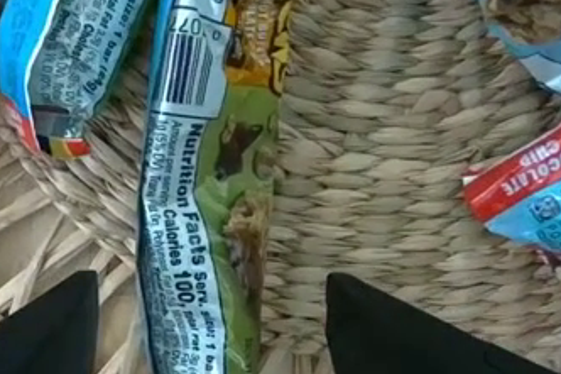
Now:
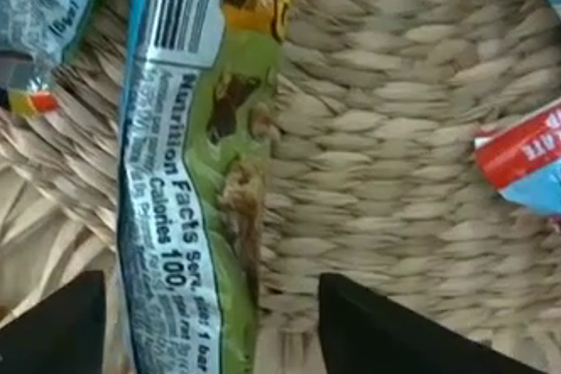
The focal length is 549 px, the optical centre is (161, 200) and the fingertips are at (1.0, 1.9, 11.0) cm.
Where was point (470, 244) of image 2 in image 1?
[465, 274]
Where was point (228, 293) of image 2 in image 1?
[231, 308]
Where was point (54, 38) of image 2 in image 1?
[87, 95]
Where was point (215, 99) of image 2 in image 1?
[221, 143]
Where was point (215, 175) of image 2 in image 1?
[222, 208]
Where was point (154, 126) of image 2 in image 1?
[167, 166]
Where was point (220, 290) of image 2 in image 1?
[223, 305]
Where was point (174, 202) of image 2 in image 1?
[184, 230]
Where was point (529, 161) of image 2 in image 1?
[508, 196]
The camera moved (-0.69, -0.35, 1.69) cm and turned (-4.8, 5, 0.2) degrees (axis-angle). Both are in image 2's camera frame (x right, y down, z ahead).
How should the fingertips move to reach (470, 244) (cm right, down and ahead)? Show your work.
Match in image 1: (465, 274)
Lens distortion: small
With the camera's turn undone = (465, 274) rotated by (4.8, -5, -0.2) degrees = (403, 224)
Disparity in x = 403 - 470 = -67 px
Pixels from centre = 403 - 161 = 242 px
Depth = (focal length * move right - pixels from centre * move ahead) / disparity = (549 * (-0.69) - 242 * 1.69) / (-67) = (-378.81 - 408.98) / (-67) = -787.79 / (-67) = 11.8 cm
Right of the camera = (x - centre x) * depth / focal length = (470 - 161) * 11.8 / 549 = 6.6 cm
Down from the camera = (y - centre y) * depth / focal length = (244 - 200) * 11.8 / 549 = 0.9 cm
Offset = (right, down, depth) - fingertips = (6.6, 0.9, 11.8) - (1.0, 1.9, 11.0) = (5.6, -1.0, 0.8) cm
If I closed now, would that point be between the fingertips? no
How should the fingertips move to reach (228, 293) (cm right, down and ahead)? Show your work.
Match in image 1: (231, 308)
Lens distortion: small
With the camera's turn undone = (231, 308) rotated by (4.8, -5, -0.2) degrees = (182, 260)
Disparity in x = 182 - 228 = -46 px
Pixels from centre = 182 - 161 = 21 px
Depth = (focal length * move right - pixels from centre * move ahead) / disparity = (549 * (-0.69) - 21 * 1.69) / (-46) = (-378.81 - 35.49) / (-46) = -414.3 / (-46) = 9.0 cm
Right of the camera = (x - centre x) * depth / focal length = (228 - 161) * 9.0 / 549 = 1.1 cm
Down from the camera = (y - centre y) * depth / focal length = (293 - 200) * 9.0 / 549 = 1.5 cm
Offset = (right, down, depth) - fingertips = (1.1, 1.5, 9.0) - (1.0, 1.9, 11.0) = (0.1, -0.4, -2.0) cm
If I closed now, would that point be between the fingertips? maybe
